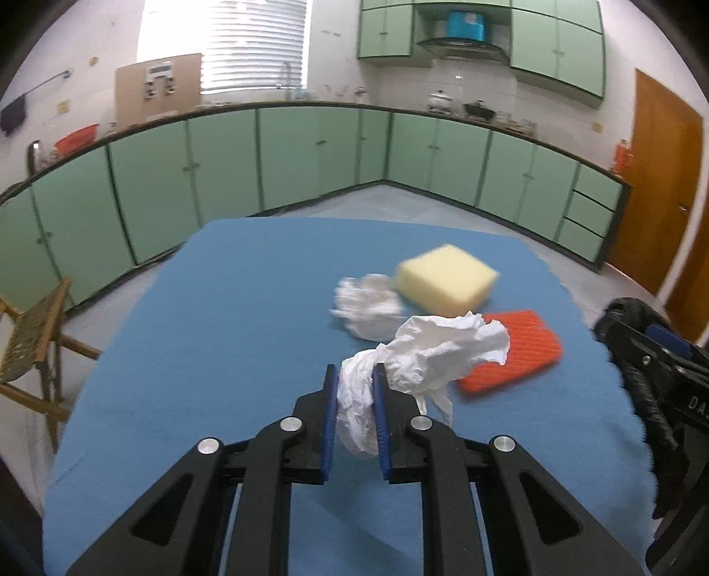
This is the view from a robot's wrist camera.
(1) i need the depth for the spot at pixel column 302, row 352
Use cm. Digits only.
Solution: 21.9
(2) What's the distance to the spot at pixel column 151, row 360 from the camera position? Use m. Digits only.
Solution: 0.193
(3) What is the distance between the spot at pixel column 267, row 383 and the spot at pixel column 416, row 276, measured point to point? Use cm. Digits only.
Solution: 16.5
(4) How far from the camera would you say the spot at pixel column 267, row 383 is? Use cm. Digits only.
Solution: 19.3
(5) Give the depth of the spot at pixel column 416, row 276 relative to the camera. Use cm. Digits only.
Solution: 25.6
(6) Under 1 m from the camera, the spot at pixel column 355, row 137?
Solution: no
